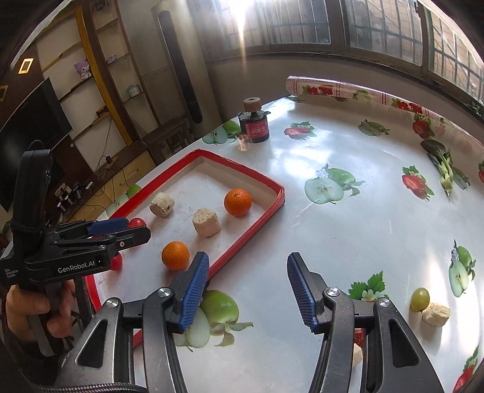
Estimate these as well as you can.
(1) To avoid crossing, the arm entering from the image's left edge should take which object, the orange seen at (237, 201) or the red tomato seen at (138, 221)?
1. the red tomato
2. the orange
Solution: 1. the red tomato
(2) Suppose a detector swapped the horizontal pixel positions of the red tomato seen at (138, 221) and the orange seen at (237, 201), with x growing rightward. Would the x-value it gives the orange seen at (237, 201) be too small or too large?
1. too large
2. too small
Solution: 2. too small
